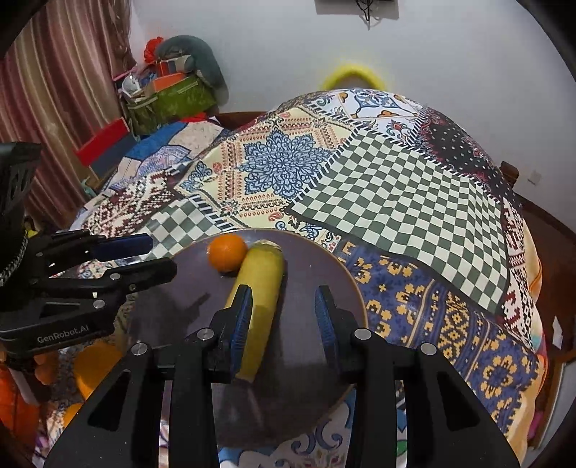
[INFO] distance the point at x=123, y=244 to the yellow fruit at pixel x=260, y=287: 4.7 in
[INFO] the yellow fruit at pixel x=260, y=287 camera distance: 6.3 in
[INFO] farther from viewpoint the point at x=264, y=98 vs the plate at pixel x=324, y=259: the point at x=264, y=98
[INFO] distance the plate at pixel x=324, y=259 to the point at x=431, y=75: 46.9 in
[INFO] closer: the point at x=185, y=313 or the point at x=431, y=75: the point at x=185, y=313
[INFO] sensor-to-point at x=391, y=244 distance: 7.7 in
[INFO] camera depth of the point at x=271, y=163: 11.7 in
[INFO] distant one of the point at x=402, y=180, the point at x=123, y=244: the point at x=402, y=180
